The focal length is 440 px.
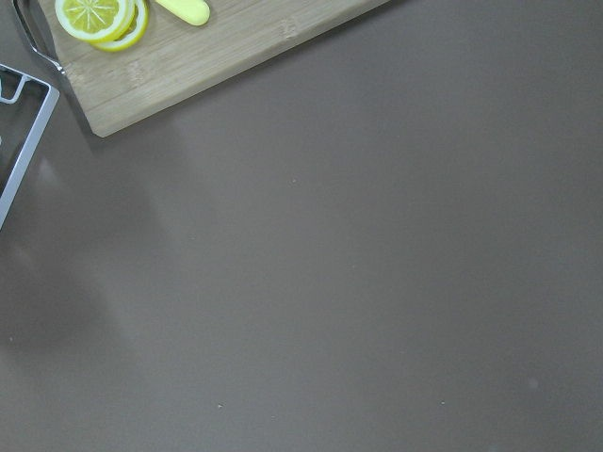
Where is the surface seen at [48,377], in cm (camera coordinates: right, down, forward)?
(-21.5, 12.6, 37.0)

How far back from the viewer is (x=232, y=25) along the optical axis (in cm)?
36.7

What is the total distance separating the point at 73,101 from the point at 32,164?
0.07 metres

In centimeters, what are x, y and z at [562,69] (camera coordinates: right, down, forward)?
(22.8, -13.9, 38.1)

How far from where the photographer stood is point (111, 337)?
0.37m

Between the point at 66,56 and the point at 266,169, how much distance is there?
0.626ft

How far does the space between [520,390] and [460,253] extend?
0.410 feet

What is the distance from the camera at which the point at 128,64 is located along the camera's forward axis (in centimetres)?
36.5

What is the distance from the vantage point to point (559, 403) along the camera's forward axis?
0.37 metres

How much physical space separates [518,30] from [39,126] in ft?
1.40

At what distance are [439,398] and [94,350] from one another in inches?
11.56

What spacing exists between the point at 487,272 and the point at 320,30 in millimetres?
251

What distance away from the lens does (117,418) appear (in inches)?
14.49

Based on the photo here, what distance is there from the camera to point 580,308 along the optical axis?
1.216 feet

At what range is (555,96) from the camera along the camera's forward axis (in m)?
0.38

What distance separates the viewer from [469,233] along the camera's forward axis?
37.4cm

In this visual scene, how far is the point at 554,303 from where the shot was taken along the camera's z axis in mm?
371

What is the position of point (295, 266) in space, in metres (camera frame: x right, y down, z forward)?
(-0.006, 0.032, 0.373)
